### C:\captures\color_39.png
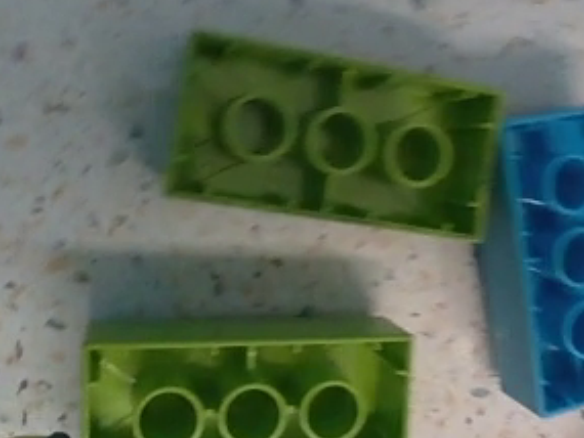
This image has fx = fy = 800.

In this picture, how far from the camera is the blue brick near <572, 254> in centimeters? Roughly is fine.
roughly 17 cm
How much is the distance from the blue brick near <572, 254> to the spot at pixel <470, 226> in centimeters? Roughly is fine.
roughly 3 cm
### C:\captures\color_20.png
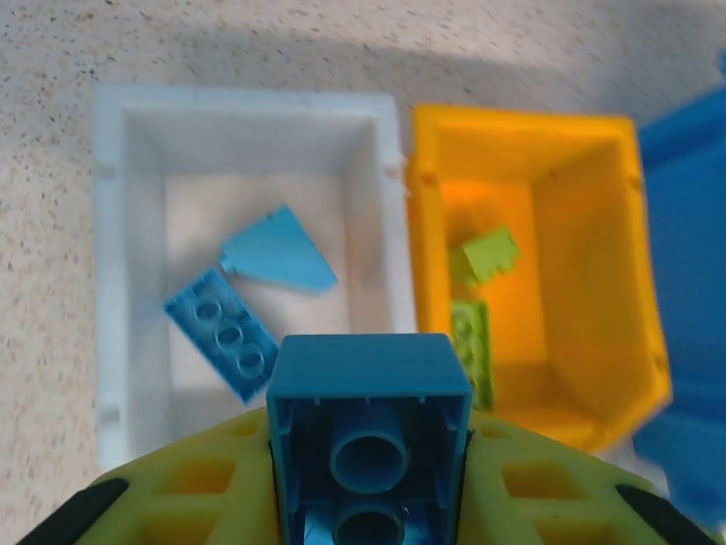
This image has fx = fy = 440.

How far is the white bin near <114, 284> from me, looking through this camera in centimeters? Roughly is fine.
roughly 16 cm
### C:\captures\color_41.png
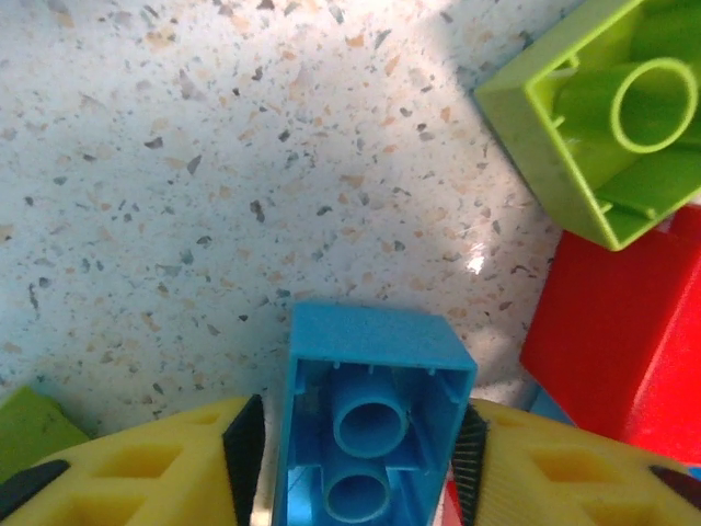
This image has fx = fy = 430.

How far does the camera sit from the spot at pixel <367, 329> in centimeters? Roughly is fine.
roughly 8 cm
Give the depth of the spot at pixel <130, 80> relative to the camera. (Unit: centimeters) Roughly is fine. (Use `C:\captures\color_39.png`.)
roughly 17 cm
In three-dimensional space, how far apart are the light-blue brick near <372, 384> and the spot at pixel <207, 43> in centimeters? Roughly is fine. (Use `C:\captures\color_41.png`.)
roughly 7 cm
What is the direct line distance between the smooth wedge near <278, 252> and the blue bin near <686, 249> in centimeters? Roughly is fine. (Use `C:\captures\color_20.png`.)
roughly 22 cm
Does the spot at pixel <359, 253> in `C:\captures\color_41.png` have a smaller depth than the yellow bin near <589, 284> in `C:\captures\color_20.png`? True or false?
true
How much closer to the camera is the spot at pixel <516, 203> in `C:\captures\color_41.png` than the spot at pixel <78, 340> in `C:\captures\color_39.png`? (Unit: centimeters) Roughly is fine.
8 cm
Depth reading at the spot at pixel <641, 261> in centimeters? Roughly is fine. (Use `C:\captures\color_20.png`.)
roughly 22 cm
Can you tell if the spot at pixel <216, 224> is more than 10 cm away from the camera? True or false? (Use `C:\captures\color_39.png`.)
true
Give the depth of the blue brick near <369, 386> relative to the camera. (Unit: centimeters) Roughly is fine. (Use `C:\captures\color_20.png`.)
roughly 7 cm
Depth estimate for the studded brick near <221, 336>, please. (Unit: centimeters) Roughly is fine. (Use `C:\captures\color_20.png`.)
roughly 22 cm
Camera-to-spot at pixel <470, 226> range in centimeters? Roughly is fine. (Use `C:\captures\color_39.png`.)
roughly 16 cm
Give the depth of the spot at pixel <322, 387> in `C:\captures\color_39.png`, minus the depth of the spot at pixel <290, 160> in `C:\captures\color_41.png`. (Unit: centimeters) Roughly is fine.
8 cm
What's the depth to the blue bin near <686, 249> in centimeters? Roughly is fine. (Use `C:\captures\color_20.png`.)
roughly 23 cm
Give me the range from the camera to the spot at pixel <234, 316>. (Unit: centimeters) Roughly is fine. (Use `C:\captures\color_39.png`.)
roughly 18 cm
